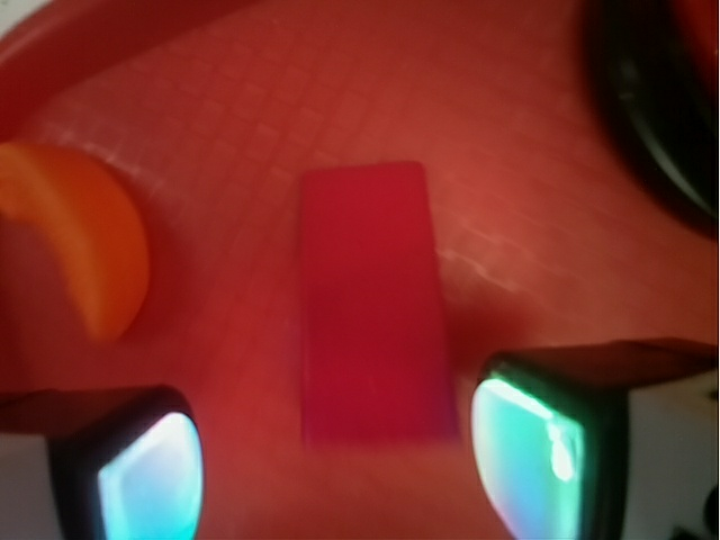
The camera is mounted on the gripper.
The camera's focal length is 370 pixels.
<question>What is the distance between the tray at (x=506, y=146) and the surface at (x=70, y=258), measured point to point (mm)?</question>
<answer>Roughly 103 mm</answer>
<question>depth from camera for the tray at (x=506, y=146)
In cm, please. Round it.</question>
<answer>Roughly 9 cm</answer>
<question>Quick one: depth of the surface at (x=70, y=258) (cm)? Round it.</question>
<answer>Roughly 8 cm</answer>
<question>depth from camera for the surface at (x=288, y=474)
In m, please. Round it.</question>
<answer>Roughly 0.09 m</answer>
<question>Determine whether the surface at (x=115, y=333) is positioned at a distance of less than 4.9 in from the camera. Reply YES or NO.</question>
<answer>YES</answer>
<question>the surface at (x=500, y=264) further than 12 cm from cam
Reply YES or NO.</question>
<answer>NO</answer>
